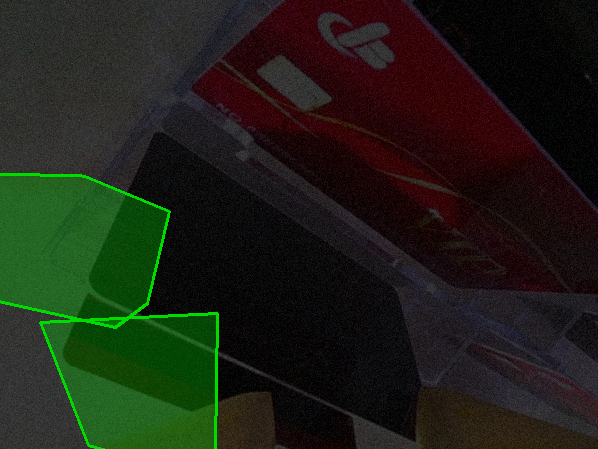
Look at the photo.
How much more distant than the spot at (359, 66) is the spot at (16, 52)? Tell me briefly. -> Around 2.4 inches deeper.
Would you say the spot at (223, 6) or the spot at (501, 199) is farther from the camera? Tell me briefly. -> It's the spot at (223, 6).
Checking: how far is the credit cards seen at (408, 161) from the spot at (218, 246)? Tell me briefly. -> ~1.7 inches
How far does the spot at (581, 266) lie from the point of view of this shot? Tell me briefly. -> Looks like 3.6 inches.
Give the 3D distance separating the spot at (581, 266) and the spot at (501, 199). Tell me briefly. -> Around 1.0 inches.
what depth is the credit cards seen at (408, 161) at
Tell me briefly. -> It's 3.3 inches away.
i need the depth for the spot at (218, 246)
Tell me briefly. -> Around 4.0 inches.
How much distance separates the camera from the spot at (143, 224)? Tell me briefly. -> I'd estimate 3.6 inches.
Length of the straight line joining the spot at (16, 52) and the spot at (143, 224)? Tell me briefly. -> They're about 2.8 inches apart.
